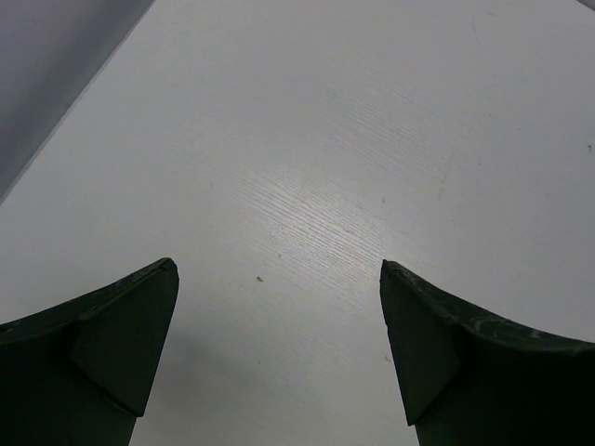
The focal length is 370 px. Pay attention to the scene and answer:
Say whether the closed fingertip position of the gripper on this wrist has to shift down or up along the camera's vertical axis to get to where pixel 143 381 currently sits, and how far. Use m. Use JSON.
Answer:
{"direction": "down", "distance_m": 0.033}

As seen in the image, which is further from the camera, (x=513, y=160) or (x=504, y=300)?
(x=513, y=160)

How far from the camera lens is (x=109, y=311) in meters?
0.09

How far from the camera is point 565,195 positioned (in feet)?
1.33

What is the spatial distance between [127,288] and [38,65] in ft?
1.20

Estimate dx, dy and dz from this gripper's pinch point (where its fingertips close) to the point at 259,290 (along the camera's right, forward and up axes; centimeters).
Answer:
(-2.5, 20.9, -4.6)

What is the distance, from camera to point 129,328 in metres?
0.11

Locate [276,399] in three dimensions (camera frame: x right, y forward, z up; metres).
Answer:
(-0.013, 0.345, -0.164)

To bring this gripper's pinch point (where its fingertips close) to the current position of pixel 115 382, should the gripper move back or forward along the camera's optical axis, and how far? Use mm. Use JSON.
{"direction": "back", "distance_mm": 51}

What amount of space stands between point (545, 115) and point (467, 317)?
443mm

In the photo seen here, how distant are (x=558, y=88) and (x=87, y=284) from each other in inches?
21.95

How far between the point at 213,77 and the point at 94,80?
12.2 centimetres

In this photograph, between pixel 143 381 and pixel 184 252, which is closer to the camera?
pixel 143 381

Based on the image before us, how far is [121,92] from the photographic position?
0.38 m

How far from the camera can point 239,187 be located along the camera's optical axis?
1.218 feet

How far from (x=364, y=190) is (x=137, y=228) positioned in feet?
0.77

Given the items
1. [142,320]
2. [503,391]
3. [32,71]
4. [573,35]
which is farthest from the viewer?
[573,35]

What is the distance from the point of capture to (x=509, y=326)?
3.13 inches

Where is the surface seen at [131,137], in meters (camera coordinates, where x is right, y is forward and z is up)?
(-0.162, 0.369, 0.090)

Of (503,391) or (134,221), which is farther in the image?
(134,221)

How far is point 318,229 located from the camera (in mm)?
372

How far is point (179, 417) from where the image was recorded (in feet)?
1.10

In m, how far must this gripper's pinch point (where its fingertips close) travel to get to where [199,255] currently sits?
0.23

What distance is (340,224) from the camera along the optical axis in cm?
37.6

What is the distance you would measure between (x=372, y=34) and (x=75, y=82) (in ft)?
1.07

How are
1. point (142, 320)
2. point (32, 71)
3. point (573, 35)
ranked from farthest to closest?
1. point (573, 35)
2. point (32, 71)
3. point (142, 320)

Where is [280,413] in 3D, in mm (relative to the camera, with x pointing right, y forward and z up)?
(-10, 344, -177)
